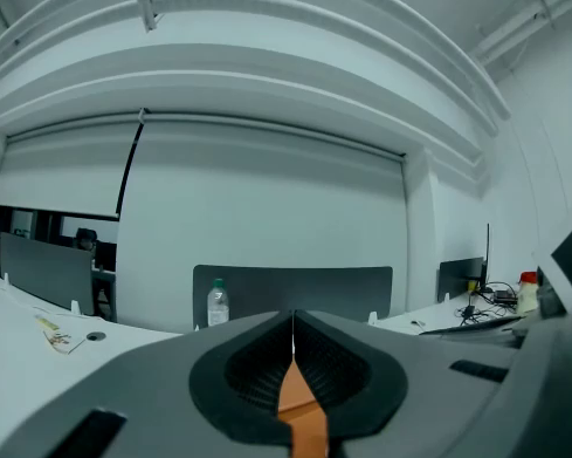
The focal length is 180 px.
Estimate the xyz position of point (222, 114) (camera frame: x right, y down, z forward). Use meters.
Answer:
(-0.371, -0.665, 0.887)

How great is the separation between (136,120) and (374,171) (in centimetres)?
157.4

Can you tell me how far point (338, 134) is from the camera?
1028 mm

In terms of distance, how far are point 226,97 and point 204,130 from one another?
22.7 centimetres

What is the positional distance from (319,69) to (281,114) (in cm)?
33.7

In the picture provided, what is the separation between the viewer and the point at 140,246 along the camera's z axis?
2.495 feet

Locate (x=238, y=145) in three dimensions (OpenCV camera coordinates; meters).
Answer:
(-0.270, -0.463, 0.914)

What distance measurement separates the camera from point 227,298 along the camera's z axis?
53.0 cm

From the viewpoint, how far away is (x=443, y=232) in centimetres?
93.1

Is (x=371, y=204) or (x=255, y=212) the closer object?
(x=255, y=212)

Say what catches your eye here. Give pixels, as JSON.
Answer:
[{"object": "box", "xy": [302, 418]}]

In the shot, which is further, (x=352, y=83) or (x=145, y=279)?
(x=352, y=83)

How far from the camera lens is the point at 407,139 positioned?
98.0 cm

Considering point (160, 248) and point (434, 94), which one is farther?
point (434, 94)

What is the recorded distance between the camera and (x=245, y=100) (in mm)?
796

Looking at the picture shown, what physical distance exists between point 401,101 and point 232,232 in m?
1.331

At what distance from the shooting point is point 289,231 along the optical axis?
0.929m

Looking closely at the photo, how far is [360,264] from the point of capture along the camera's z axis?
1002mm
